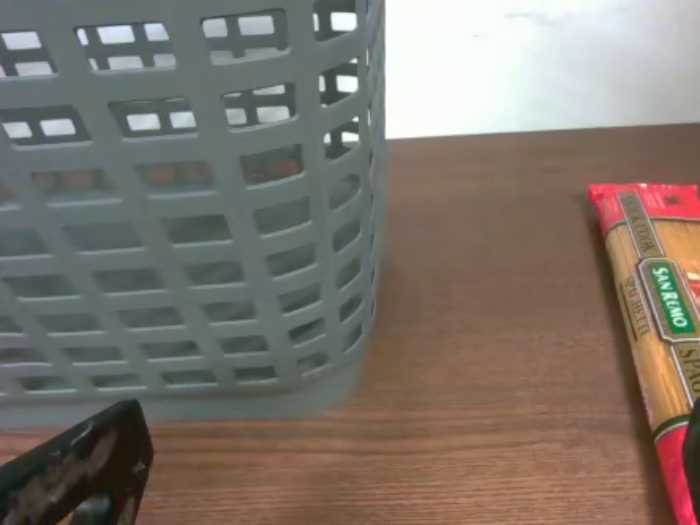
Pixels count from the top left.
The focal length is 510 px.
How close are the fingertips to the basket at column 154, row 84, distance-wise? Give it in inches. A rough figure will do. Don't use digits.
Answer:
five inches
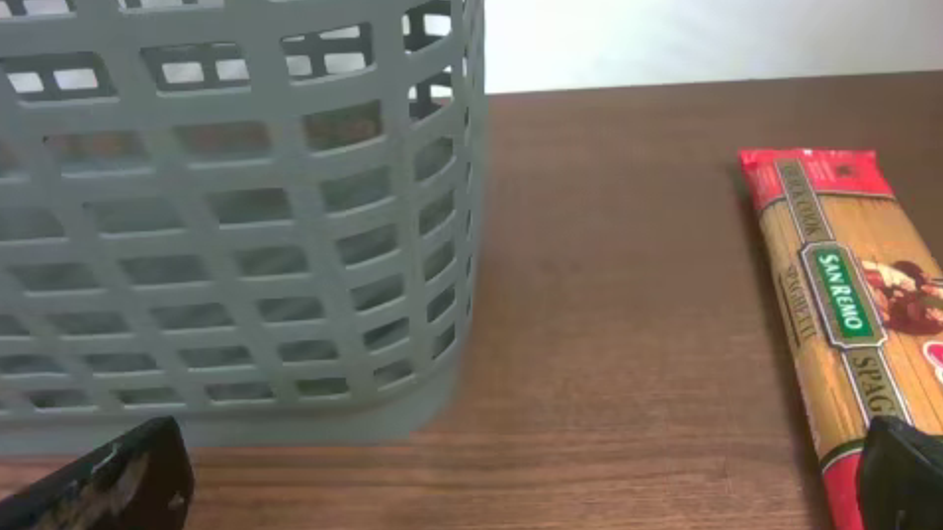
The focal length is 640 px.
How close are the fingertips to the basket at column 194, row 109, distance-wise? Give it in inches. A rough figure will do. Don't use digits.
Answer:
five inches
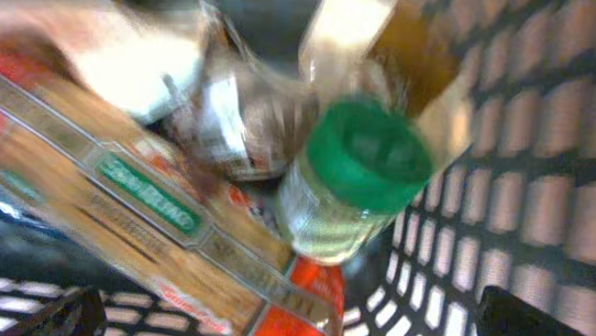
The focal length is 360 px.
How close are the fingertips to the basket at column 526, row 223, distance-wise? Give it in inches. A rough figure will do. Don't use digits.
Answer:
four inches
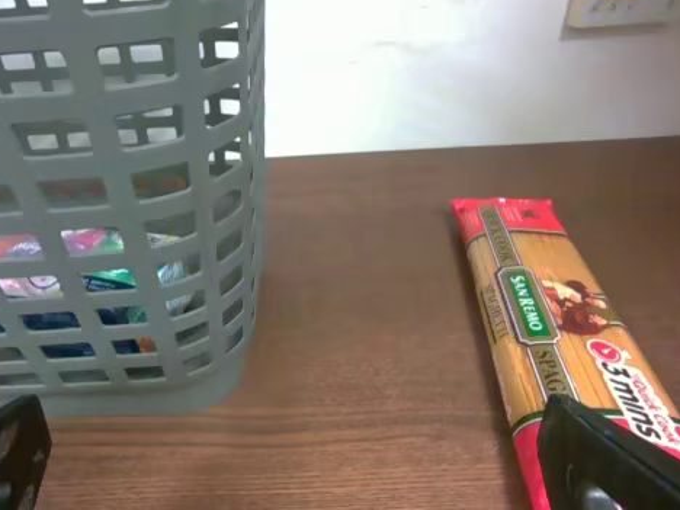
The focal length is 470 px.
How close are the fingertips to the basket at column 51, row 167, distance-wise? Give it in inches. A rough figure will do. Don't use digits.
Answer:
five inches
